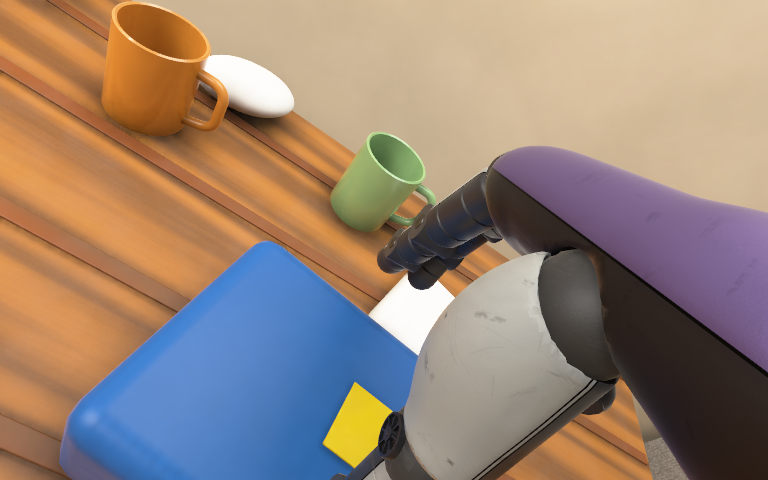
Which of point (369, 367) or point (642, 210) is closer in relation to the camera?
point (642, 210)

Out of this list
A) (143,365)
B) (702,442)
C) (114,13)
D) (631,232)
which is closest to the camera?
(702,442)

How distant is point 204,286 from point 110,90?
219 mm

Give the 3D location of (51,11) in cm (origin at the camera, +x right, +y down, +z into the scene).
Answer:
(-37.6, -25.9, 48.7)

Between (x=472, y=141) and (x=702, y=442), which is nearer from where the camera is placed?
(x=702, y=442)

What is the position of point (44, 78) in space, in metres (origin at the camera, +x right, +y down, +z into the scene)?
(-0.338, -0.161, 0.429)

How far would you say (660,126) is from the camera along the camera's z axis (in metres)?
0.796

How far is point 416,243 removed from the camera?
0.946 ft

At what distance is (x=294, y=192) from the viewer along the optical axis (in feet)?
1.733

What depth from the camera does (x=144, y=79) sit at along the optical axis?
404mm

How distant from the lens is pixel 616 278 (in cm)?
10.7

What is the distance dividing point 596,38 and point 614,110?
0.138 m

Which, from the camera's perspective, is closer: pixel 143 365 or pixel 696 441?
pixel 696 441

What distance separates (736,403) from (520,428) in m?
0.063

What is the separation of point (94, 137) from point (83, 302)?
0.182 m

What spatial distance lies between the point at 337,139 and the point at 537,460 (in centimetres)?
72.3

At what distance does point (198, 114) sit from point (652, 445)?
1512 millimetres

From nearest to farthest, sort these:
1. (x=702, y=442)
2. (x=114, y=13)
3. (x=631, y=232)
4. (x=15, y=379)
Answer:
(x=702, y=442) < (x=631, y=232) < (x=15, y=379) < (x=114, y=13)

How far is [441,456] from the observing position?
14.2 cm

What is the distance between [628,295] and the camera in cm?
10.2

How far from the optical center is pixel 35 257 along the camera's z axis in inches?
12.93

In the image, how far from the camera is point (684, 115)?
776mm

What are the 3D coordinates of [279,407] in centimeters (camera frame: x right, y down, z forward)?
(-6.5, 10.5, 26.9)
